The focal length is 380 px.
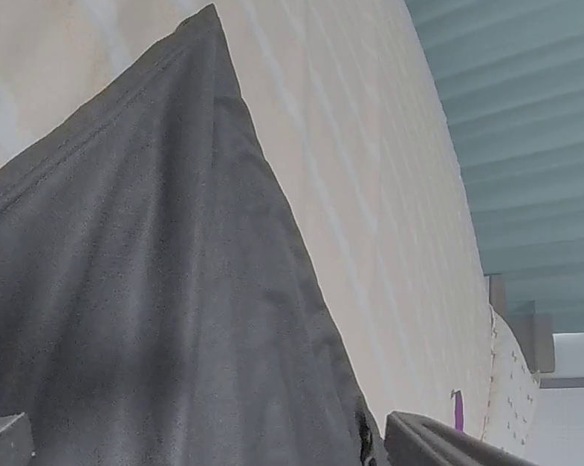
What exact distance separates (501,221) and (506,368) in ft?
2.103

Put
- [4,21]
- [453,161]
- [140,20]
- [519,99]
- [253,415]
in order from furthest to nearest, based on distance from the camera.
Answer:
1. [519,99]
2. [453,161]
3. [253,415]
4. [140,20]
5. [4,21]

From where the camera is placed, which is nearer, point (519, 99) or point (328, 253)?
point (328, 253)

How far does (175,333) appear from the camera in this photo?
0.179m

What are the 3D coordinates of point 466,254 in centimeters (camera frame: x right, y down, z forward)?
(48.8, 5.8, 106.3)

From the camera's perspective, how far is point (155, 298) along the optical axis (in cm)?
17.4

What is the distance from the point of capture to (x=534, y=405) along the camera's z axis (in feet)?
4.562

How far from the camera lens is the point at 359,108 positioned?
470 millimetres

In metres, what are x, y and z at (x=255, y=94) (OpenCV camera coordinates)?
(-0.025, -0.104, 0.280)

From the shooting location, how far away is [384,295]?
45.2cm

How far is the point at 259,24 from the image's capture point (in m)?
0.303

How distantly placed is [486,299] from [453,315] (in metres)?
0.660

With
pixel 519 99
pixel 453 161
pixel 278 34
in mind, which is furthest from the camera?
pixel 519 99

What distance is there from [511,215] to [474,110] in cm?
47.6

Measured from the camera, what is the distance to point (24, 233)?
0.126 metres

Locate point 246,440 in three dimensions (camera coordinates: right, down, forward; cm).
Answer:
(-2.4, 12.9, 22.1)

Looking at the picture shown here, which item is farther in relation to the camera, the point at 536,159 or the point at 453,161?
the point at 536,159

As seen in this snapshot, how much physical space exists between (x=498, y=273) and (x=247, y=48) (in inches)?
71.61

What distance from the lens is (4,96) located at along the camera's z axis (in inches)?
4.93

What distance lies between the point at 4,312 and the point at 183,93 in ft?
0.487

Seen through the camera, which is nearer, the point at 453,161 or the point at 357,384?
the point at 357,384

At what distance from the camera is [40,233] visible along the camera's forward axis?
0.430ft

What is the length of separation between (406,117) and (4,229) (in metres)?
0.679
